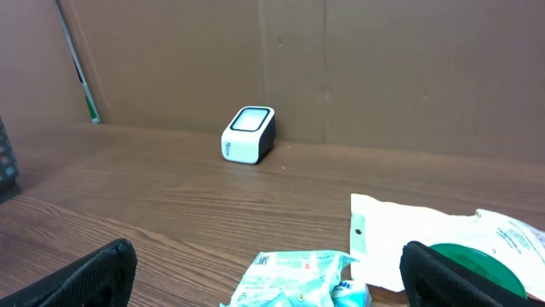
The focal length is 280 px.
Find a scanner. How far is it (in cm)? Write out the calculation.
Location: (248, 133)
Endpoints: (221, 135), (275, 135)
Apparent span = 275 - 221 = 54 px
True span: about 11.8 cm
Depth = focal length * true span / apparent span = 280 * 11.8 / 54 = 61.2 cm
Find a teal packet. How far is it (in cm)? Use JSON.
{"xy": [297, 277], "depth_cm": 26.0}
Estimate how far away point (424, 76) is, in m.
0.503
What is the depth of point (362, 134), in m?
0.596
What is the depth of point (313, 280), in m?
0.249
